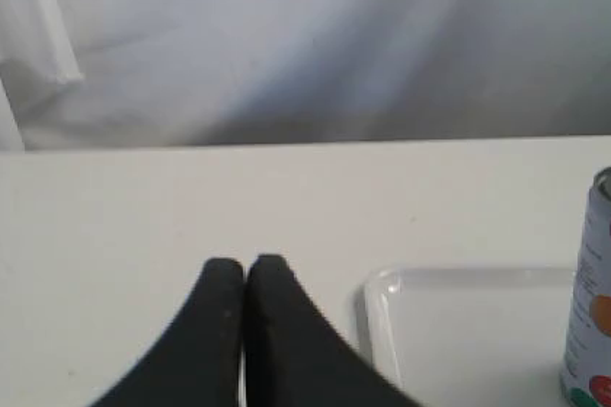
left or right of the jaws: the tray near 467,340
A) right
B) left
A) right

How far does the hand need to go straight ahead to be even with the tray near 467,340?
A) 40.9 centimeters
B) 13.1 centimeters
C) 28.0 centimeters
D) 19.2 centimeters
C) 28.0 centimeters

